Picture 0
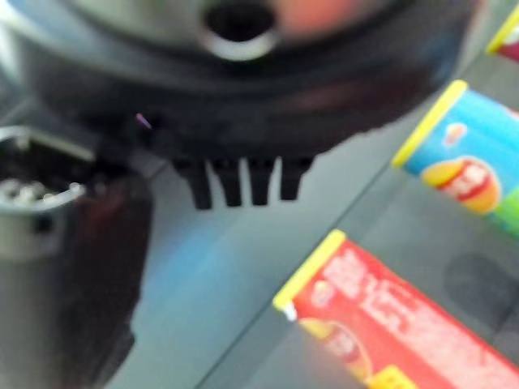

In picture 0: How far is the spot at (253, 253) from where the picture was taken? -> 36.1 centimetres.
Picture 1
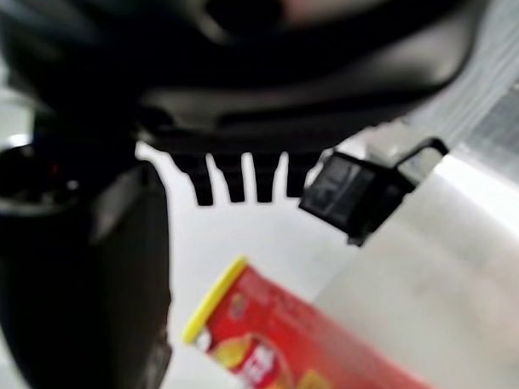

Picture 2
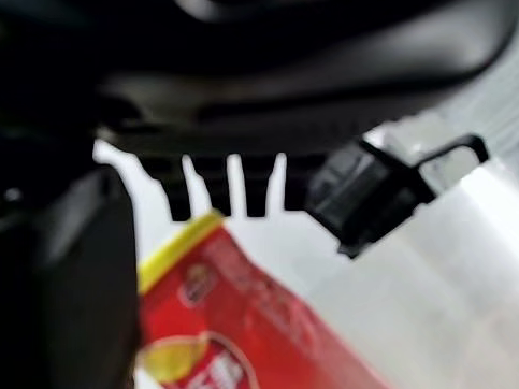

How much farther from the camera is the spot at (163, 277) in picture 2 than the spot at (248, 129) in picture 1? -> 7.4 centimetres.
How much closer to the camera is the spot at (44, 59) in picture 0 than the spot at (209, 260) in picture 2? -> 9.9 centimetres.
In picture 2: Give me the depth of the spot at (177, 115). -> 6.1 centimetres.
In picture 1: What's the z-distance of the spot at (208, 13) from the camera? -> 4.2 centimetres.
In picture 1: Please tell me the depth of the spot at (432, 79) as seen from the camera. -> 5.4 centimetres.
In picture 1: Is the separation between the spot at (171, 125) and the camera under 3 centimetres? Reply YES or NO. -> NO.
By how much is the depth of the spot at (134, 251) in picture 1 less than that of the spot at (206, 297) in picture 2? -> 5.7 centimetres.
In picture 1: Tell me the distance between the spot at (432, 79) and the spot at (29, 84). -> 8.3 centimetres.
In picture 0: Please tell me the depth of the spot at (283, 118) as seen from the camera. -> 5.8 centimetres.
